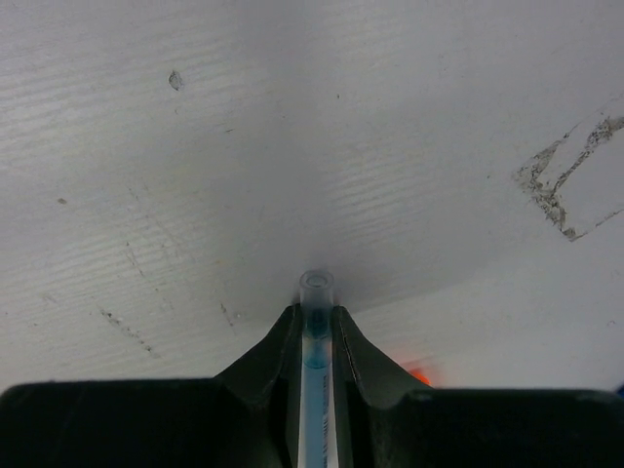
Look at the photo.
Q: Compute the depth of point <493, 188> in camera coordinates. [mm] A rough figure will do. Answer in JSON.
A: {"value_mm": 137}
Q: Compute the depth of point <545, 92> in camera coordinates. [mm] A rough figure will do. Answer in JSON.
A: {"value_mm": 123}
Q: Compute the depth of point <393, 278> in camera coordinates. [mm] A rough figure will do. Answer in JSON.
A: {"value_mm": 149}
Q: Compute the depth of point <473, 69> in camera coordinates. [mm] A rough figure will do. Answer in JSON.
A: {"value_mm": 118}
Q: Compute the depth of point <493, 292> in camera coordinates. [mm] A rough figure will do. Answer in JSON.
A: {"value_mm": 158}
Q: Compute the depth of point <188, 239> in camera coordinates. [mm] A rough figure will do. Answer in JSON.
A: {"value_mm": 132}
